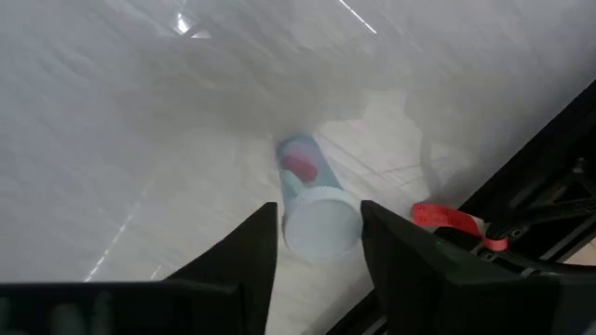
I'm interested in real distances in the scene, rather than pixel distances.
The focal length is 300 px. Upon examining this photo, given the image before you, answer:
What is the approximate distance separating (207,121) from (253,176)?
1.41 inches

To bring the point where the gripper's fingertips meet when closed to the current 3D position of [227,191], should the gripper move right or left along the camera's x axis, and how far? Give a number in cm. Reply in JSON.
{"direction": "left", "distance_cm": 4.6}

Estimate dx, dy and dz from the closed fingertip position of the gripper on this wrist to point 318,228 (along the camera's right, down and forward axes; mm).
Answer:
(-3, 2, -8)

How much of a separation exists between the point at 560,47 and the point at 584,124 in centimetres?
3.8

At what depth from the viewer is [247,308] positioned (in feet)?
0.204

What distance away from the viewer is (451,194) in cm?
17.0

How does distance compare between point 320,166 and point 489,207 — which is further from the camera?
point 489,207

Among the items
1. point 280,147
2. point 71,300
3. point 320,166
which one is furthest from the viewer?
point 280,147

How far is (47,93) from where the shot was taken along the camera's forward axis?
0.431ft

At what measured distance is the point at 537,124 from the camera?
156mm

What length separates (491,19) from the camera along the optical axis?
13.2cm

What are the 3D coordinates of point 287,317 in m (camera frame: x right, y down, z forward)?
(-0.006, 0.103, 0.205)

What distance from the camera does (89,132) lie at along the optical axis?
0.140m

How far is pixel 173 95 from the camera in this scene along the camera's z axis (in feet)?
0.446

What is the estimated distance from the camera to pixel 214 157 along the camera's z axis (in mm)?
151

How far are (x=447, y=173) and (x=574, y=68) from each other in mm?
75

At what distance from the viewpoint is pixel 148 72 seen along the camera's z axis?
0.131 meters

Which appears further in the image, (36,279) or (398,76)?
(36,279)

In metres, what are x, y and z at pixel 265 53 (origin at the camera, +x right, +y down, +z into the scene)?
(-0.013, -0.049, 0.131)

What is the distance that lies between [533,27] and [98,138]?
20.6 centimetres

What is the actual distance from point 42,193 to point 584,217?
280mm

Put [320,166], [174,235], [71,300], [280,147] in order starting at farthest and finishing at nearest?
1. [174,235]
2. [280,147]
3. [320,166]
4. [71,300]

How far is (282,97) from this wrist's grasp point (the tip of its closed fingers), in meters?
0.062

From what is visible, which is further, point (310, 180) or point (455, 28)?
point (455, 28)

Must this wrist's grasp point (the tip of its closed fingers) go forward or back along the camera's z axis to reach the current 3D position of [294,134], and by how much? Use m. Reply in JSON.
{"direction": "forward", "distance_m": 0.039}

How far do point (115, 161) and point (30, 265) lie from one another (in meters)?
0.089

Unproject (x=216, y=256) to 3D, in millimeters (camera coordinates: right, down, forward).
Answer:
(-17, 20, 67)
